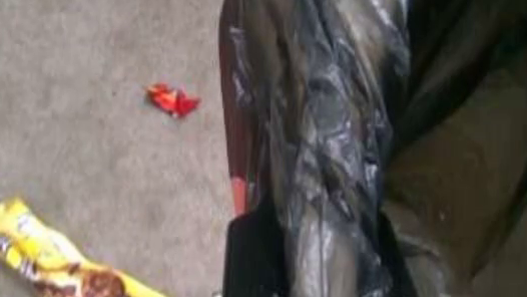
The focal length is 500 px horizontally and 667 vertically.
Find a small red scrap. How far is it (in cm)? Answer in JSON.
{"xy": [172, 100], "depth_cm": 68.7}
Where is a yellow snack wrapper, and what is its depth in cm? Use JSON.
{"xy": [75, 285], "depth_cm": 49.0}
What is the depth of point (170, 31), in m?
0.778
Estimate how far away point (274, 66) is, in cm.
13.5
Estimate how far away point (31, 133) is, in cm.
58.7
